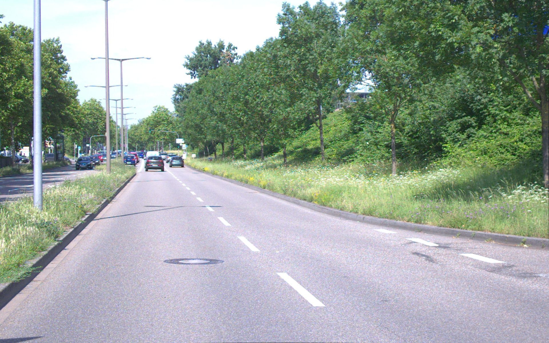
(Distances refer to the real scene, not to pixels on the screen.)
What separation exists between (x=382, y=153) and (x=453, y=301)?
34881mm

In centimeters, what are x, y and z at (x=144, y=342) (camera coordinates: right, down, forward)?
(-100, 135, 763)

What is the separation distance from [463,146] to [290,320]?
97.6 ft

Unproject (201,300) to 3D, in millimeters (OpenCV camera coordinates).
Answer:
(-711, 1314, 9756)

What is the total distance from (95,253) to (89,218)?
5.61 meters

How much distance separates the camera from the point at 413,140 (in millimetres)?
44014

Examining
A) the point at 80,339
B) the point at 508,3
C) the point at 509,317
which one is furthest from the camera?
the point at 508,3

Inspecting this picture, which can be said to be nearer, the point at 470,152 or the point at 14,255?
the point at 14,255

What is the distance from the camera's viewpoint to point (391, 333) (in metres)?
8.07

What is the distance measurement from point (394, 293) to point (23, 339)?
14.4ft

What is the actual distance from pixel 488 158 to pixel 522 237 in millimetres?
16593

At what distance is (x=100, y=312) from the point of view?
9.09 metres

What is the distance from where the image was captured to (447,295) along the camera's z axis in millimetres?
10404

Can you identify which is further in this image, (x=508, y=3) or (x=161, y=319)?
(x=508, y=3)

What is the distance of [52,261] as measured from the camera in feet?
43.1

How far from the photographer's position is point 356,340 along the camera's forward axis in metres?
7.78

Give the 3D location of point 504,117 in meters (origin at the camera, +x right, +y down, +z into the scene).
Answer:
(9.06, -1.96, 38.33)

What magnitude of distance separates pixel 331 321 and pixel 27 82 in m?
71.7

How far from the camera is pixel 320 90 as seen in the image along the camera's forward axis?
165 feet

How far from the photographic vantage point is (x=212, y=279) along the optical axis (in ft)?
38.1

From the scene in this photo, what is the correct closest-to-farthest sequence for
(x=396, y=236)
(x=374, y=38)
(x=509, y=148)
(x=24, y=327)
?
(x=24, y=327) < (x=396, y=236) < (x=509, y=148) < (x=374, y=38)

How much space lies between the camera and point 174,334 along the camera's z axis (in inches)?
313

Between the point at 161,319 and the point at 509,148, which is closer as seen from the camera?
the point at 161,319
